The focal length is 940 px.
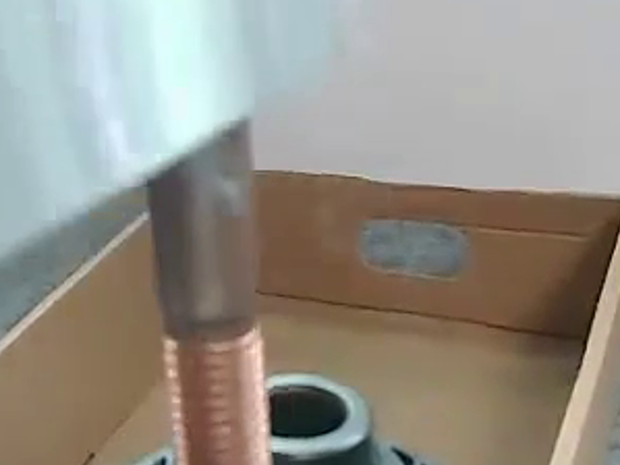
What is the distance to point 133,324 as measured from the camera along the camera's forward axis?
1.158 feet

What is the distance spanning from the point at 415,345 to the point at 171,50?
1.023 feet

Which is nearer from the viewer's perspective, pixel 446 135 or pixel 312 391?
pixel 312 391

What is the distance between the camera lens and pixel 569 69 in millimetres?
421

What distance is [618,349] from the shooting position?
0.993 feet

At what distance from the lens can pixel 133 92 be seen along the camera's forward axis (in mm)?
66

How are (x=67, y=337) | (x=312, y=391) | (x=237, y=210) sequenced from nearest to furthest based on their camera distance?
(x=237, y=210), (x=312, y=391), (x=67, y=337)

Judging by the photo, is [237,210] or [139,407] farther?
[139,407]

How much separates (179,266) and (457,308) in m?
0.291

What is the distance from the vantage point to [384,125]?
1.553ft

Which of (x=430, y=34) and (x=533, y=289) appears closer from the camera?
(x=533, y=289)

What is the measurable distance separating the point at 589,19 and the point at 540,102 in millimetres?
45

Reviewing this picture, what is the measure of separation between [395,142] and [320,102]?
0.043 m

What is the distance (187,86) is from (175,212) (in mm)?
17

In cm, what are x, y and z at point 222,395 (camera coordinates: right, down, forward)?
(-0.9, 1.6, 9.4)

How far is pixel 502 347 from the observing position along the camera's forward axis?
1.181 feet

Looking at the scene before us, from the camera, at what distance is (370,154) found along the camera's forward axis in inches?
19.12

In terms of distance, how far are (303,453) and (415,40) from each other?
1.191 feet

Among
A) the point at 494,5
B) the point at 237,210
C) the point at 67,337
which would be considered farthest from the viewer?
the point at 494,5

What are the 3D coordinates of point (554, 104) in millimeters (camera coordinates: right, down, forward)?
(113, -59, 433)

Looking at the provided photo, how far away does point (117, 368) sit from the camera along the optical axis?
13.67 inches

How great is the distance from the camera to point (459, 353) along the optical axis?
36.3 centimetres

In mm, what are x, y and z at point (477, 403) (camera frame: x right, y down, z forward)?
(62, 63, 341)
